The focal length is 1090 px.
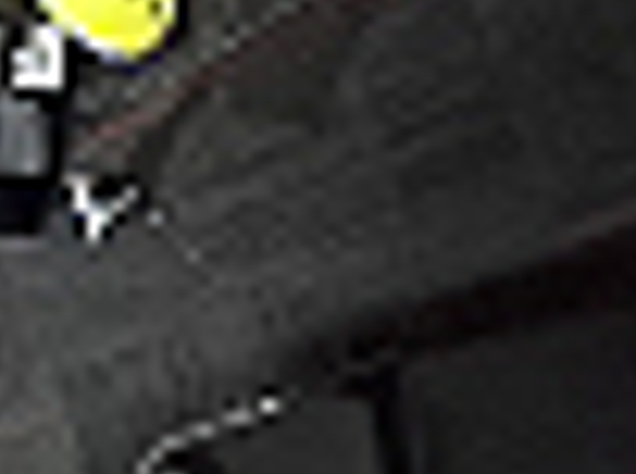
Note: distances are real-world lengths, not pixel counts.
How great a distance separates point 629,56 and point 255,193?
0.39m

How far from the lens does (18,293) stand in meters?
1.35

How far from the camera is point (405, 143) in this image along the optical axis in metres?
1.05

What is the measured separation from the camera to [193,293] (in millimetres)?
1192

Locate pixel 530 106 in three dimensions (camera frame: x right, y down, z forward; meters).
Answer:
(0.176, -0.113, 0.980)

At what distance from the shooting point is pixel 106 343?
1.27 metres

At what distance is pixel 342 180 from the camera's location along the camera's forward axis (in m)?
1.09

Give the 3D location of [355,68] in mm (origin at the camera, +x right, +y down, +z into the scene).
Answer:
(33, -163, 1076)

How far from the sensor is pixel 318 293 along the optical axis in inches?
43.47

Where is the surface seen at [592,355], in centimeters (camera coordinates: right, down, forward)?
(16.4, 7.2, 71.7)

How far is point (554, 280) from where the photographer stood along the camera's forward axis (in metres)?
0.98

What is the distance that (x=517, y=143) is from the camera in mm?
986

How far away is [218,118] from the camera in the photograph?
1.18 m

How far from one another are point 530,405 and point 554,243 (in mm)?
268
